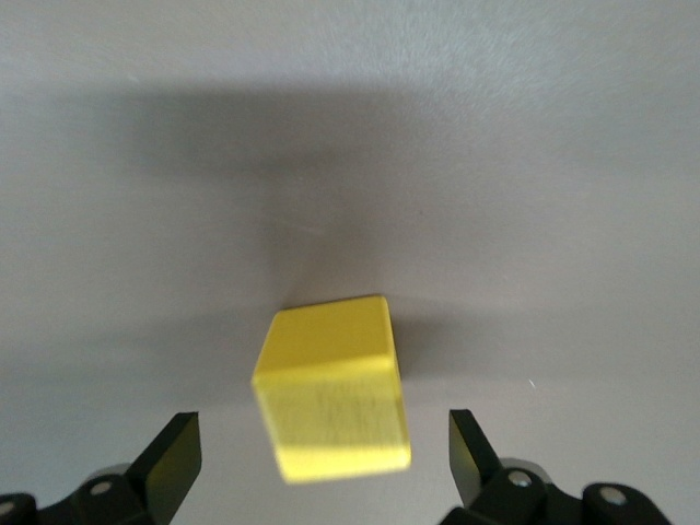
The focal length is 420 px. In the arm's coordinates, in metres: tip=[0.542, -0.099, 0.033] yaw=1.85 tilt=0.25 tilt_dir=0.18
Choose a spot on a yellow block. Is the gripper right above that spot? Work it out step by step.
Yellow block: at (335, 405)
Going straight down, the gripper lands at: (324, 418)
Offset right in the image ≈ 0.005 m
Offset up in the image ≈ 0.018 m
Image right, in the arm's axes = (cos(yaw), sin(yaw)) = (cos(1.85), sin(1.85)) = (-0.276, 0.961)
Image up, in the arm's axes = (-sin(yaw), cos(yaw)) = (-0.961, -0.276)
Move = offset right × image right + offset up × image up = 0.005 × (-0.276, 0.961) + 0.018 × (-0.961, -0.276) = (-0.019, 0.000) m
Target = tip + move = (0.542, -0.099) + (-0.019, 0.000) = (0.523, -0.099) m
Length of the move = √((-0.019)² + 0.000²) = 0.019 m
Lined up (within 0.02 m)? 0.019 < 0.02, so yes
